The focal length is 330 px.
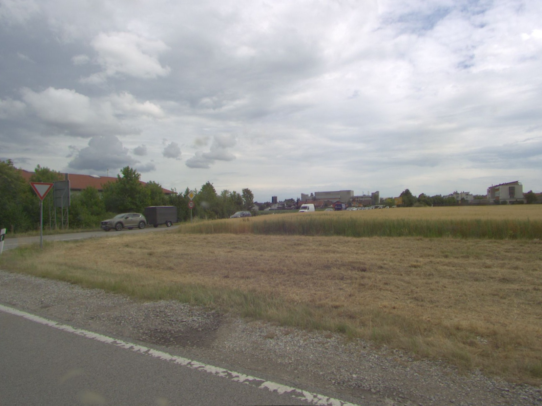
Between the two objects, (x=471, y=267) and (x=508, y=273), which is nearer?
(x=508, y=273)

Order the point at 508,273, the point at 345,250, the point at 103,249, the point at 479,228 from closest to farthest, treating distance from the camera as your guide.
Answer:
the point at 508,273, the point at 345,250, the point at 103,249, the point at 479,228

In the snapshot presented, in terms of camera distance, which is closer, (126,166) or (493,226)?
(493,226)

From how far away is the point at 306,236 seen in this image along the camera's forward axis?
18.8 m

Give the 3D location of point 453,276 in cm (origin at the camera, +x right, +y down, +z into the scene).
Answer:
(430, 167, 766)

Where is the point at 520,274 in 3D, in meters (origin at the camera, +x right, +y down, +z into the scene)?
(6.03, 1.65, 7.80)

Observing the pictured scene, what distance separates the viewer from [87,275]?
26.6 ft

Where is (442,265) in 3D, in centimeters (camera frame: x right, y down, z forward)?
(487, 171, 927)

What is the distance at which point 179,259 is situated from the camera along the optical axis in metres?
11.2

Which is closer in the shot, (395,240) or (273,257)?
(273,257)

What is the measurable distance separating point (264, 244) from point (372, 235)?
6409 millimetres

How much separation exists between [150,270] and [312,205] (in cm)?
7029

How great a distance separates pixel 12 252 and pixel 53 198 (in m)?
32.8

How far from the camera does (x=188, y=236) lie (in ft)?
63.2

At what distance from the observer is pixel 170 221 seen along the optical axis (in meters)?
38.0

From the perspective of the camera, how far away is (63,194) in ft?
108

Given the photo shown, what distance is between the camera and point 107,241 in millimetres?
17120

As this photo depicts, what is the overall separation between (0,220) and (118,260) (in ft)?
101

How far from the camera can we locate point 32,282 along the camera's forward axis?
7.71 meters

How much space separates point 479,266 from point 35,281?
36.7 feet

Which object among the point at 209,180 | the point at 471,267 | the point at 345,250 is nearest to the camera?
the point at 471,267

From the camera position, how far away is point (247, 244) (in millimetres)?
15687

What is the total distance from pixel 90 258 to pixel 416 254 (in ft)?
36.4
